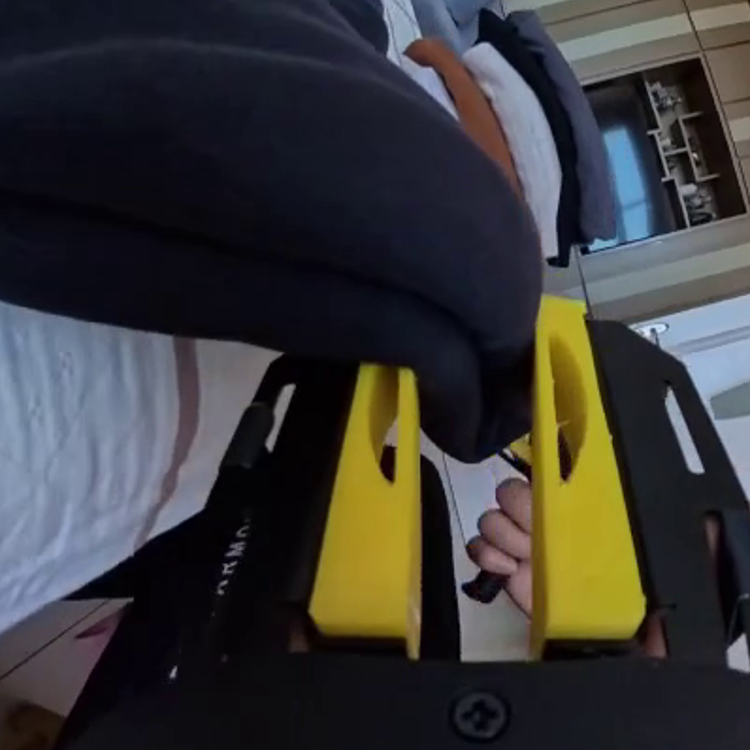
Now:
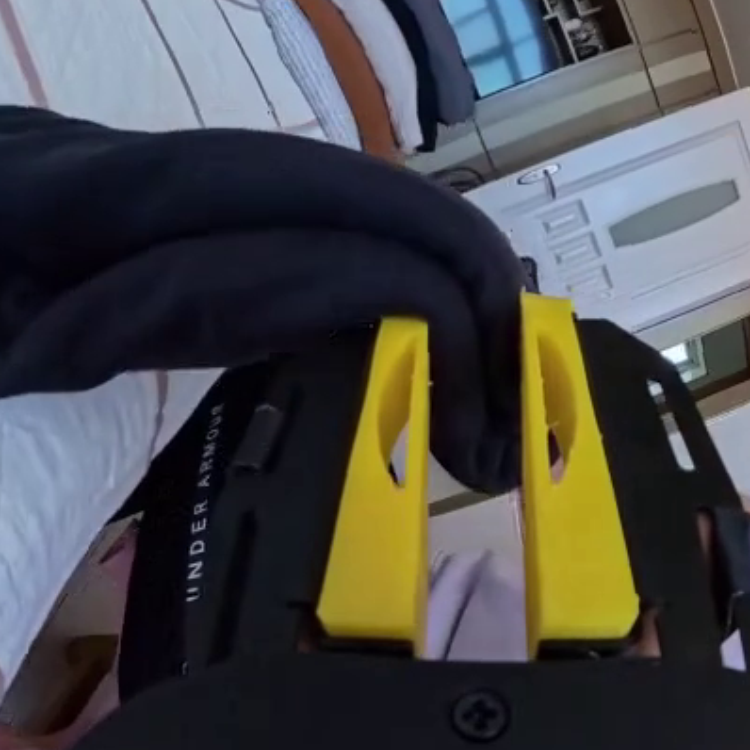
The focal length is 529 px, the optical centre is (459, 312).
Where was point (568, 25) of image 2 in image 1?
[684, 190]
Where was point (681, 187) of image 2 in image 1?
out of view
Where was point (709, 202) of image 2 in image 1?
out of view
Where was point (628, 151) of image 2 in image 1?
[739, 318]
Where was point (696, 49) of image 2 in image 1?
out of view
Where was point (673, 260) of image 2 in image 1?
out of view
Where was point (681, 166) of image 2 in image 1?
out of view
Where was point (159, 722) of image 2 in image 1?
on the gripper
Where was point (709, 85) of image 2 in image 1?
out of view
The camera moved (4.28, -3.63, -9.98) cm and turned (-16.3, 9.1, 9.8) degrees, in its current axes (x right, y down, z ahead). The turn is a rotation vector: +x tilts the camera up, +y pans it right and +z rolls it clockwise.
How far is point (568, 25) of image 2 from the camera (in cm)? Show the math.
Match in image 1: (684, 190)
Lens distortion: too large to triangulate
Depth by eye: about 364.3 cm
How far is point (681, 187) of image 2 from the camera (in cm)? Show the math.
Match in image 1: out of view, so can't triangulate
Depth by eye: about 229.0 cm
